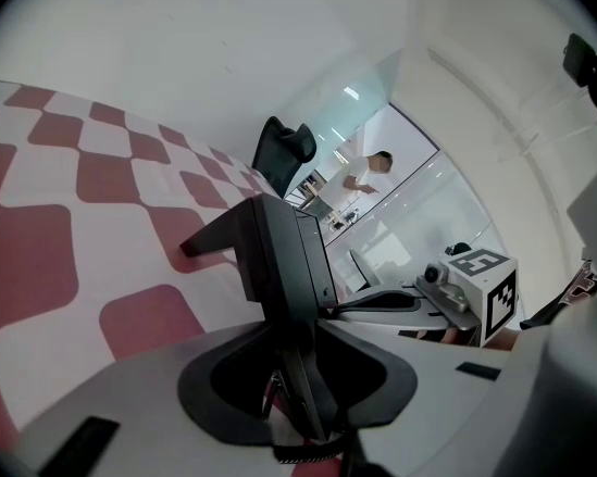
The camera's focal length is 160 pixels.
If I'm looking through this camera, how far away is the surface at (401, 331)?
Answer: The surface at (401, 331) sits about 0.115 meters away.
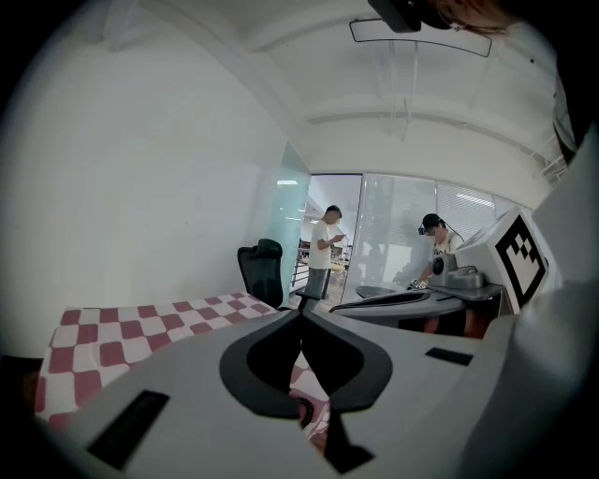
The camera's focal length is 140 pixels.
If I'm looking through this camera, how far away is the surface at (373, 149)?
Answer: The surface at (373, 149) sits about 1.917 meters away.
